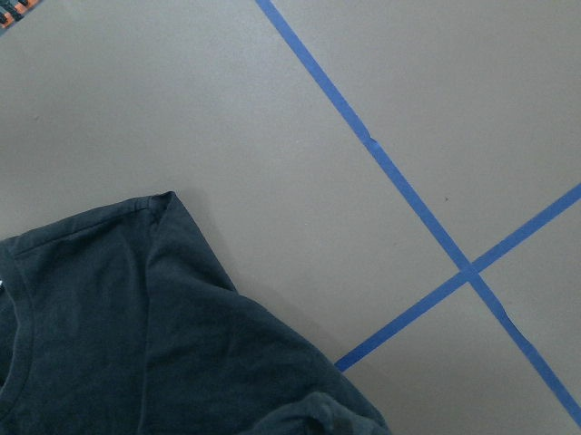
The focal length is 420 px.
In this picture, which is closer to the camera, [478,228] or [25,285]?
[478,228]

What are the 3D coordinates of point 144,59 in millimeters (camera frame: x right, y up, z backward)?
(-126, 135, -361)

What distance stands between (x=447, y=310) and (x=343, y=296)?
8.2 centimetres

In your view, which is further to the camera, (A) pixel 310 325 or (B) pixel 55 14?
(B) pixel 55 14

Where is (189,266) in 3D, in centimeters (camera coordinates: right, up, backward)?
(-8.2, -4.1, -33.6)

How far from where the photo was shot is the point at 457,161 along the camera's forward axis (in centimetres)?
33.8

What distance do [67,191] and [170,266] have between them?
11.5 centimetres

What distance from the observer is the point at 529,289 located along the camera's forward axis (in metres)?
0.33

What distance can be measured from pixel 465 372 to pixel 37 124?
16.24 inches

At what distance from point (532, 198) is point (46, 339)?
41.4 centimetres

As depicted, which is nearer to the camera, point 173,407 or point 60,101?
point 173,407

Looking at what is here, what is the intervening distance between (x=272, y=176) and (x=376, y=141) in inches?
3.53

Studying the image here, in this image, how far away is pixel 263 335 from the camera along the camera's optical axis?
32.4 centimetres

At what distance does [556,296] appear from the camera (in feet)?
1.07

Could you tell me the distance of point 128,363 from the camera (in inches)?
13.52

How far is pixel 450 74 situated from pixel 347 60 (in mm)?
85

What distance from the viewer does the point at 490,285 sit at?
1.088 feet

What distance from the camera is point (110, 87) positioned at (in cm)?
36.1

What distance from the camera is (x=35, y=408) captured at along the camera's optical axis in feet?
1.16

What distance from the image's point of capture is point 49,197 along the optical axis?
1.180 ft

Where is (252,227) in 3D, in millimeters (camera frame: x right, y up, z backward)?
(-32, -10, -349)
